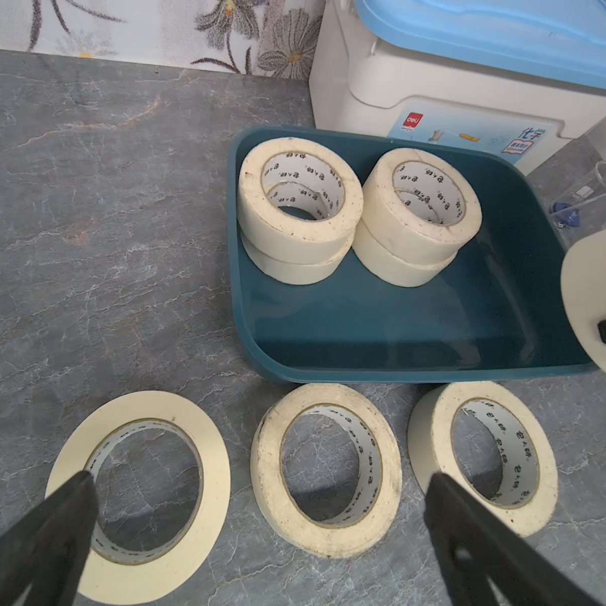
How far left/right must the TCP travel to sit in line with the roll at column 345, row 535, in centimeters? right by 6.0 centimeters
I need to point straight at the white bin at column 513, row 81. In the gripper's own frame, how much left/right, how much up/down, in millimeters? right by 242 millimeters, up by 117 millimeters
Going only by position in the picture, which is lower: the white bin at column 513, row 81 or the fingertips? the fingertips
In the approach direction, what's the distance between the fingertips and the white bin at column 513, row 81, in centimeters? 30.9 centimeters
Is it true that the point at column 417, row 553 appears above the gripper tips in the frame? no
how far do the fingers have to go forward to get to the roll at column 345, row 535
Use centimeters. 7.6 centimeters
